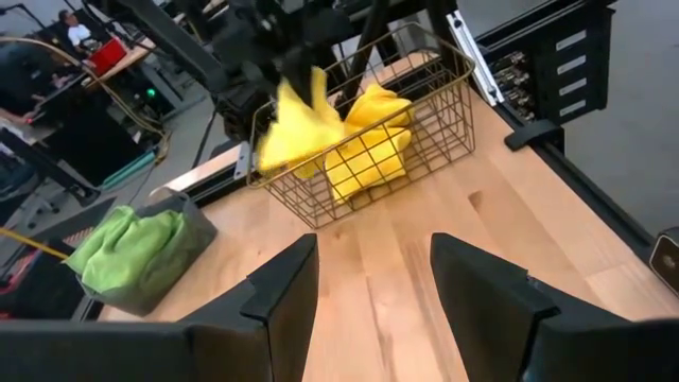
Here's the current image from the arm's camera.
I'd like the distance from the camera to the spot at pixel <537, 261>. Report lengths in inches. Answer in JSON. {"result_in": 12.4}
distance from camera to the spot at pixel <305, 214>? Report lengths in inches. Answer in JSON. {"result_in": 20.4}
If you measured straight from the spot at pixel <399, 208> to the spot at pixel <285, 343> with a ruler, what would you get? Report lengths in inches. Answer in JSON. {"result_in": 14.8}
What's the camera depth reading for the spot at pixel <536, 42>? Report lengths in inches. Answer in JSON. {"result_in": 21.4}
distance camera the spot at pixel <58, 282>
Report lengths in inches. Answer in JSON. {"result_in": 94.5}
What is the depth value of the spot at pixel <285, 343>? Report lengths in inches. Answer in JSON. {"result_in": 2.8}
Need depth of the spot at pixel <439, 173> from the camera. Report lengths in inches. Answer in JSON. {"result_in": 17.6}
